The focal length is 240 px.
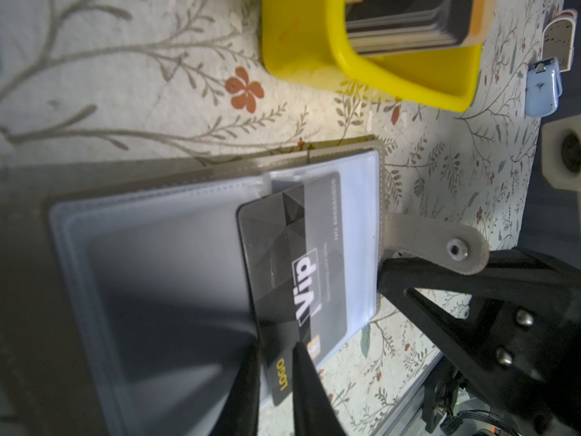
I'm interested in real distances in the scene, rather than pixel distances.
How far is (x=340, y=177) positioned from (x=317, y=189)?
0.015 meters

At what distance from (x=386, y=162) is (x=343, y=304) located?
0.083 meters

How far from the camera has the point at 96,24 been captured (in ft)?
0.188

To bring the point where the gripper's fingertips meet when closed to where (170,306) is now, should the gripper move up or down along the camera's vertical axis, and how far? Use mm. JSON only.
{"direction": "up", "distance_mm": 27}

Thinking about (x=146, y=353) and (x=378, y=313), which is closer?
(x=146, y=353)

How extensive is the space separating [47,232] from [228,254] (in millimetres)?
47

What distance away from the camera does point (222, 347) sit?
3.31 inches

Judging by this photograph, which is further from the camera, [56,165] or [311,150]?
[311,150]

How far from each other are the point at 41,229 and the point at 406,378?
28.0 centimetres

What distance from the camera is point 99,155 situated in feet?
0.203

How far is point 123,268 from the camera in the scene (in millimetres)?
61

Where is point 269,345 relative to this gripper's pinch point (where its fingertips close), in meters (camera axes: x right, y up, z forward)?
(-0.002, 0.004, 0.003)

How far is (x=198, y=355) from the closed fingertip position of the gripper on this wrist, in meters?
0.029

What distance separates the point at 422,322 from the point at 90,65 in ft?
0.588

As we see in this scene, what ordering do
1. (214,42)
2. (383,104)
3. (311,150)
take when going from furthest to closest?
(383,104) → (311,150) → (214,42)

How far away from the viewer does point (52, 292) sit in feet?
0.195

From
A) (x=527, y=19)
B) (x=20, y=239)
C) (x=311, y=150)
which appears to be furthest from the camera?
(x=527, y=19)

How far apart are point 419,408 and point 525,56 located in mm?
394

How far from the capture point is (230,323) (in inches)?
3.34

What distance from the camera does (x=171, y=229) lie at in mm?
68

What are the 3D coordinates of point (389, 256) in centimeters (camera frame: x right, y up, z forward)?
(6.6, -2.4, 17.0)

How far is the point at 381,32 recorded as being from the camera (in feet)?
0.260

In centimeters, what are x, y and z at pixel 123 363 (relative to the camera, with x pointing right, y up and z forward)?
(-4.6, -3.8, 6.4)

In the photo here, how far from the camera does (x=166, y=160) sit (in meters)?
0.073

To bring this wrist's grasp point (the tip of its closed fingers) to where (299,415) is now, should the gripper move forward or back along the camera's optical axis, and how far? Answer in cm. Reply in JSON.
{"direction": "back", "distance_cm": 2.3}

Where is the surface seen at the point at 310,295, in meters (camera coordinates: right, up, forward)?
(0.009, -0.033, 0.110)

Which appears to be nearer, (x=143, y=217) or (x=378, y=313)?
(x=143, y=217)
